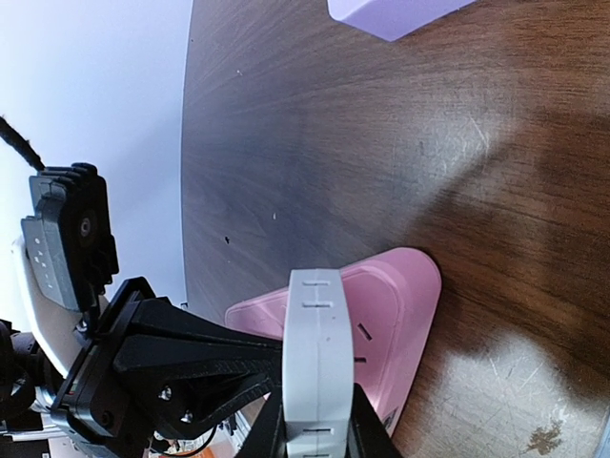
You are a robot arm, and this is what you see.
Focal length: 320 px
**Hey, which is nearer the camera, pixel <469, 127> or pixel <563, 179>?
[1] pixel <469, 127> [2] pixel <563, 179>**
[2] pixel <563, 179>

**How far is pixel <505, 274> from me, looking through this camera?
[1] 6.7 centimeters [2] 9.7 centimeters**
[2] 9.7 centimeters

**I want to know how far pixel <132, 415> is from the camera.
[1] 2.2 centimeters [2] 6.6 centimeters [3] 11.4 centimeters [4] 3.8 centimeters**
[3] 11.4 centimeters

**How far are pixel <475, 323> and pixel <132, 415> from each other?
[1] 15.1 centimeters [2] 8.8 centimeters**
[1] 15.1 centimeters

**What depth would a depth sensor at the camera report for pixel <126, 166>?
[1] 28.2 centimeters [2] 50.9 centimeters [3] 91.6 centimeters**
[2] 50.9 centimeters

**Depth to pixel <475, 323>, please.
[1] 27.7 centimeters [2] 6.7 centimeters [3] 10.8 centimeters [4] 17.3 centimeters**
[3] 10.8 centimeters

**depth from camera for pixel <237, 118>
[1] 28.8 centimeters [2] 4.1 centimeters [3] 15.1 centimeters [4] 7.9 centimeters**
[1] 28.8 centimeters

